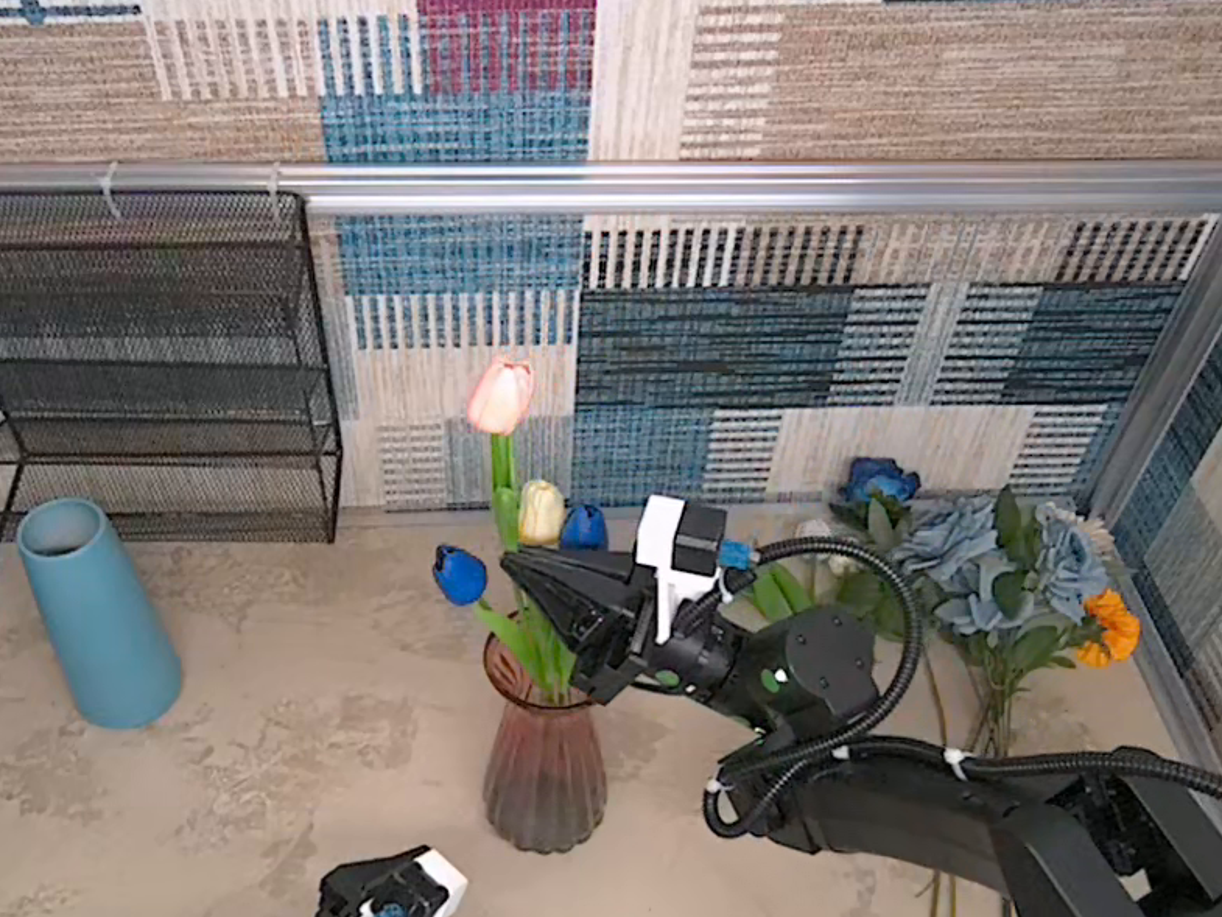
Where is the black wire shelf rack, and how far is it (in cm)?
(156, 360), 112.2 cm
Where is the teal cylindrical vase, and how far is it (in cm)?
(120, 668), 104.9 cm
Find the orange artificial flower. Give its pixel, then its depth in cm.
(1121, 629), 109.7 cm
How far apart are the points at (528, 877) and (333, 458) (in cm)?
46.5
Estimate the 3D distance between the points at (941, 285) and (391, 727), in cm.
65.1
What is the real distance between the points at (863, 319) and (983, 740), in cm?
40.8
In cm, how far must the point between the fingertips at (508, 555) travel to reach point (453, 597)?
7.9
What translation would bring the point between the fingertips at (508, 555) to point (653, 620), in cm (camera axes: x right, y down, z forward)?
8.9, 4.2, -2.3
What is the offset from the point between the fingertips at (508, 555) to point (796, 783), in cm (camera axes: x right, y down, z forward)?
17.4, 14.1, -3.5
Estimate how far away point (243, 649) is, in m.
1.13
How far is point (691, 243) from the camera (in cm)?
105.5
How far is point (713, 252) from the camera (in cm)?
106.1
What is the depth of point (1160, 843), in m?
0.57
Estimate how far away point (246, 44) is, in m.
0.89
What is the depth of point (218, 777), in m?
1.04
